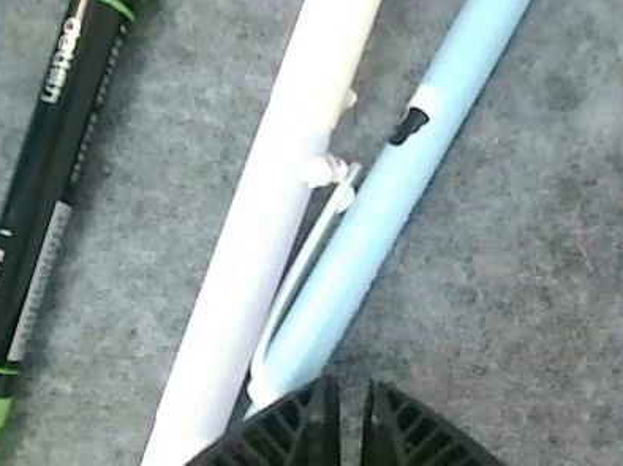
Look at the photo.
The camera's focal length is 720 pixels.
[request] Along the viewing direction, how far away is point <286, 139>?
1: 122 millimeters 2: 257 millimeters 3: 57 millimeters
[reply] 1: 122 millimeters
[request] What's the camera's distance to point <483, 144>?
1: 140 millimeters 2: 296 millimeters 3: 204 millimeters
[reply] 1: 140 millimeters
[request] Guess how far point <228, 300> is from the lens.
1: 121 millimeters 2: 81 millimeters
[reply] 1: 121 millimeters
[request] Point <611, 375> closer than 300 millimeters to the lens?
1: Yes 2: No
[reply] 1: Yes
[request] What depth does the camera see point <296, 79> at?
1: 291 millimeters 2: 189 millimeters 3: 123 millimeters 4: 448 millimeters
[reply] 3: 123 millimeters
[request] How far into the scene is point <168, 223>, counting from the camera?
1: 61 millimeters 2: 91 millimeters 3: 136 millimeters
[reply] 3: 136 millimeters
